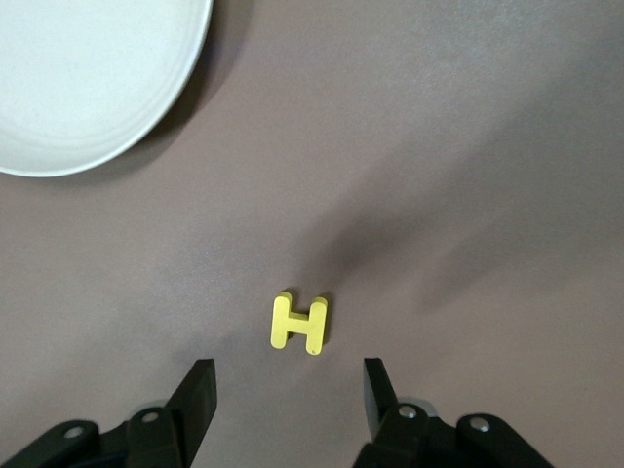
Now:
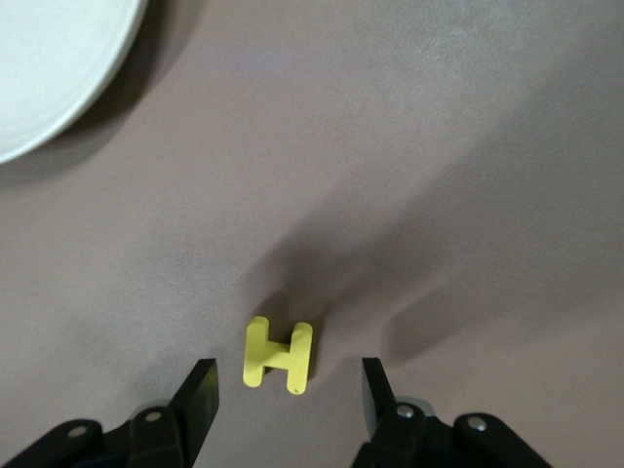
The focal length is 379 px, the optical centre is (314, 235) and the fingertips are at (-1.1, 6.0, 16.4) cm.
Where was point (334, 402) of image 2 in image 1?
[344, 363]
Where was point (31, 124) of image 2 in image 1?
[107, 137]
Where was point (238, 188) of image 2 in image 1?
[268, 188]
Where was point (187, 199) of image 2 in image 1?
[227, 196]
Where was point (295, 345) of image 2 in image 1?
[313, 315]
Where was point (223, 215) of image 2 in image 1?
[256, 210]
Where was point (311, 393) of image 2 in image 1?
[325, 354]
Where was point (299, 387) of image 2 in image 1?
[316, 349]
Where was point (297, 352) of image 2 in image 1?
[315, 320]
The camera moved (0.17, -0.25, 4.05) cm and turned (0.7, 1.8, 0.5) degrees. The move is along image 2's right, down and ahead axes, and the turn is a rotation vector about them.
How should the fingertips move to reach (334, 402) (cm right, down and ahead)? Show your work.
Same point in image 1: (344, 363)
Lens distortion: small
Without the rotation = (344, 363) rotated by (-0.7, -1.8, -0.5) degrees = (333, 368)
Disparity in y = 368 - 402 = -34 px
Pixels from centre = 368 - 235 = 133 px
Depth = (focal length * move down - pixels from centre * move ahead) / disparity = (379 * (-0.25) - 133 * 4.05) / (-34) = (-94.75 - 538.65) / (-34) = -633.4 / (-34) = 18.6 cm
Right of the camera = (x - centre x) * depth / focal length = (334 - 314) * 18.6 / 379 = 1.0 cm
Down from the camera = (y - centre y) * depth / focal length = (402 - 235) * 18.6 / 379 = 8.2 cm
Offset = (right, down, depth) - fingertips = (1.0, 8.2, 18.6) - (-1.1, 6.0, 16.4) = (2.1, 2.2, 2.2) cm
If I closed now, would that point be between the fingertips? no
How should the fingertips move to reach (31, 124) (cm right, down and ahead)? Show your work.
Same point in image 1: (107, 137)
Lens distortion: small
Without the rotation = (107, 137) rotated by (-0.7, -1.8, -0.5) degrees = (91, 142)
Disparity in x = 91 - 31 = 60 px
Pixels from centre = 91 - 314 = -223 px
Depth = (focal length * move right - pixels from centre * move ahead) / disparity = (379 * 0.17 - (-223) * 4.05) / 60 = (64.43 - (-903.15)) / 60 = 967.58 / 60 = 16.1 cm
Right of the camera ~ -12.2 cm
Down from the camera ~ -4.8 cm
Offset = (right, down, depth) - fingertips = (-12.2, -4.8, 16.1) - (-1.1, 6.0, 16.4) = (-11.1, -10.8, -0.3) cm
If I closed now, would that point be between the fingertips? no
